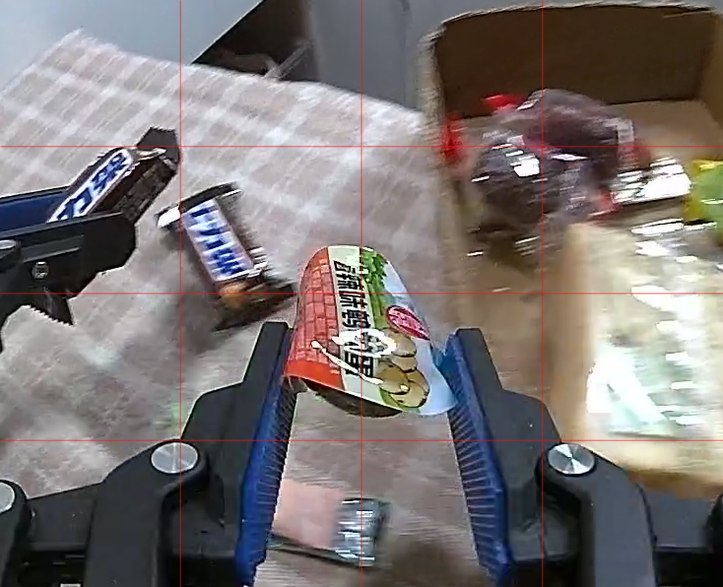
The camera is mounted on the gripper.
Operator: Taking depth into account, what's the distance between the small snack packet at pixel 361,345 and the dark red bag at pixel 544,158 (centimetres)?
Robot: Approximately 14.7 centimeters.
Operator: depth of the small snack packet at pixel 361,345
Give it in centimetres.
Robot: Approximately 11.2 centimeters.
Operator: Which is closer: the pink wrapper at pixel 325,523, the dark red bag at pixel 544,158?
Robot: The pink wrapper.
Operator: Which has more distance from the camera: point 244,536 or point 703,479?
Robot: Point 703,479.
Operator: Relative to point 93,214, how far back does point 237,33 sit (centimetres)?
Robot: Approximately 59.4 centimeters.
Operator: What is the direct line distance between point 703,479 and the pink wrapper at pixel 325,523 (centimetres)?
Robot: Approximately 12.0 centimeters.
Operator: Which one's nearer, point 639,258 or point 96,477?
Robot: Point 639,258.
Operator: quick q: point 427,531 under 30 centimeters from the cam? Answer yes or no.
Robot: Yes.
